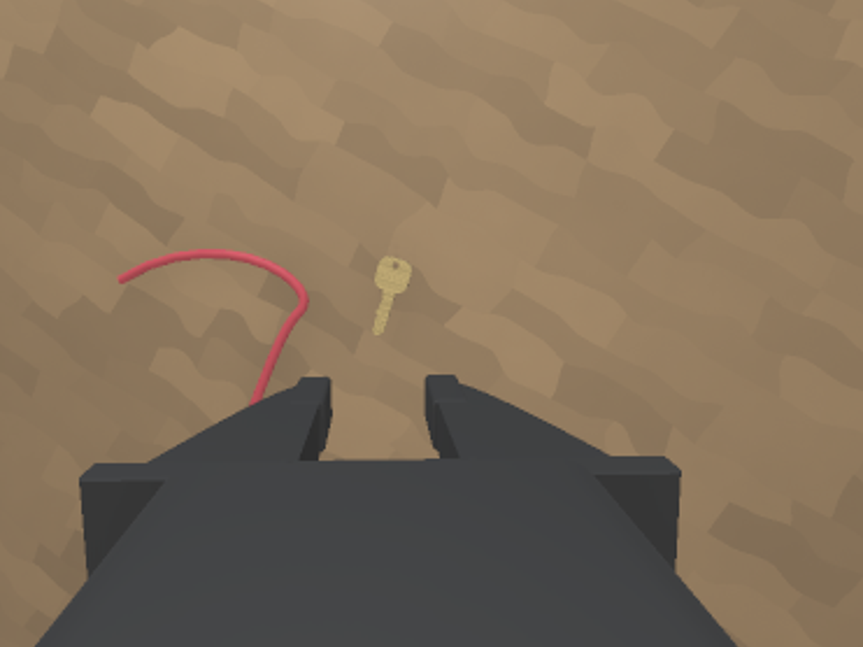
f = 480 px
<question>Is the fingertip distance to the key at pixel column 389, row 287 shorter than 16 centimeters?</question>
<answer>Yes.</answer>
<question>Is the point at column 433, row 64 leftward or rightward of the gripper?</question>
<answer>Looks like right.</answer>
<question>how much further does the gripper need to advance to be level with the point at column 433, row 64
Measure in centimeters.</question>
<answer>12.5 centimeters along the approach axis.</answer>
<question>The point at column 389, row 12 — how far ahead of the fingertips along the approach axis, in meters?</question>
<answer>0.131 meters from the fingertips.</answer>
